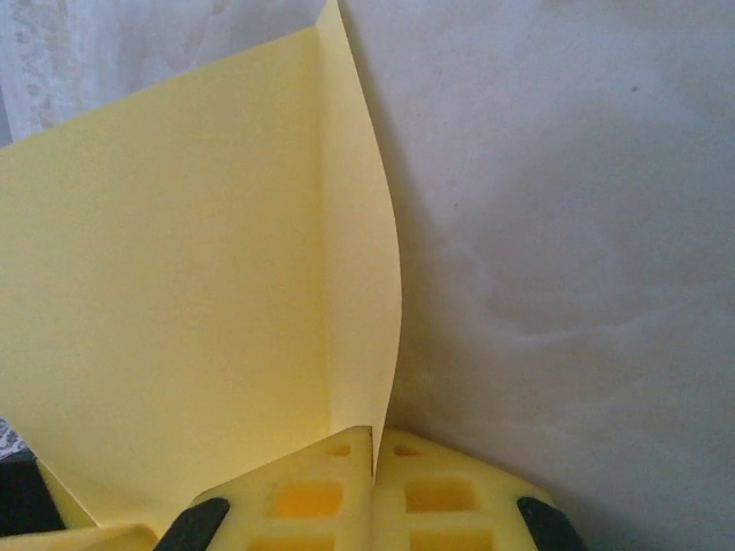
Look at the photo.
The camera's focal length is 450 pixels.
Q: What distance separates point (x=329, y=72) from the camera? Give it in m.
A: 0.088m.
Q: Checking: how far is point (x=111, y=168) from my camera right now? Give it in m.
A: 0.088m.
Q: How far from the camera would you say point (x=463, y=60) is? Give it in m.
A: 0.068m.
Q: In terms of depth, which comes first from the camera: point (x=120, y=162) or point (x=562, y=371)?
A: Point (x=562, y=371).
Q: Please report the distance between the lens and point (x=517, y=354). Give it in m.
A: 0.070m.
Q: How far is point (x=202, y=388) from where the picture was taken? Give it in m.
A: 0.100m.
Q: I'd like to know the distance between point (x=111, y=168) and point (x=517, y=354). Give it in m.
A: 0.082m.
